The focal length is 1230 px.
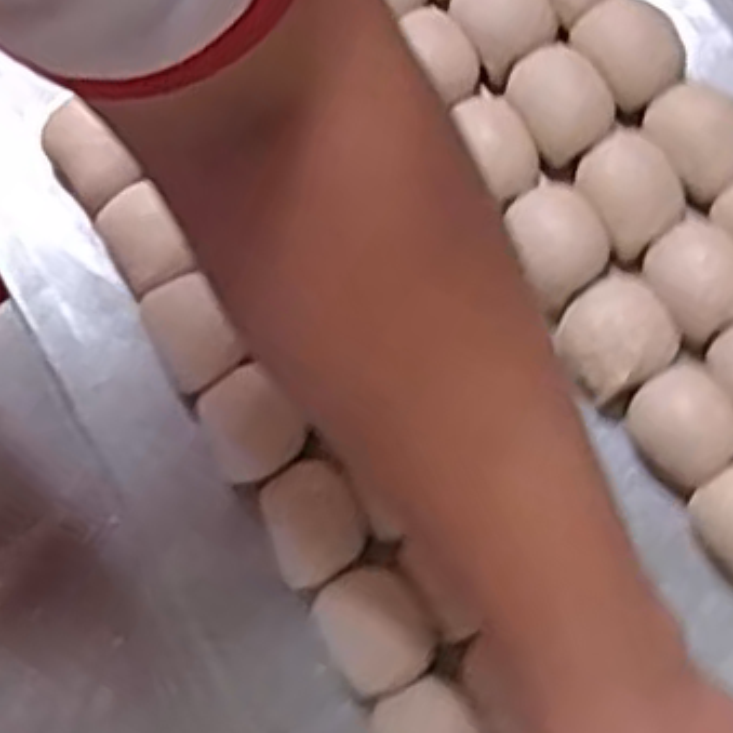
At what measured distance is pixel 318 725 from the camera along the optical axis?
0.480 metres

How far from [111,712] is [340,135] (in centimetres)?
27.1

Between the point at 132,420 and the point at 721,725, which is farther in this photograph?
the point at 132,420

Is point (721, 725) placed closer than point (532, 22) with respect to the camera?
Yes

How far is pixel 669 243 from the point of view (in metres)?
0.489

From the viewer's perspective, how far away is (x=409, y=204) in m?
0.334

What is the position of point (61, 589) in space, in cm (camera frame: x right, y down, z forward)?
(-12.0, 8.7, 50.4)

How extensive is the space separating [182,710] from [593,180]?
0.265 m

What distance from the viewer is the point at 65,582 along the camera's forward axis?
50.5cm

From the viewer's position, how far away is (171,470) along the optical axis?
1.653 feet

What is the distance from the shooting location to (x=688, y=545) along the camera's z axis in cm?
48.1

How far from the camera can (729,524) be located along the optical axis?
1.541 feet

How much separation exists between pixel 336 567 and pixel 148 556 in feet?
0.254

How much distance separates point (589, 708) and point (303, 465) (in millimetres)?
156

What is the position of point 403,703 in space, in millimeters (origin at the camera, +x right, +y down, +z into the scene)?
(14, 124, 466)

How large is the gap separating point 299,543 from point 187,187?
0.177 metres

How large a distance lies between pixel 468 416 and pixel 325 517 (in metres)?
0.142

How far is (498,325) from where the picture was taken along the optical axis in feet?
1.153

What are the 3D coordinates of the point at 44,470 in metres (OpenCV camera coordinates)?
(-0.130, 0.042, 0.516)

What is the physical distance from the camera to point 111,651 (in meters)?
0.495
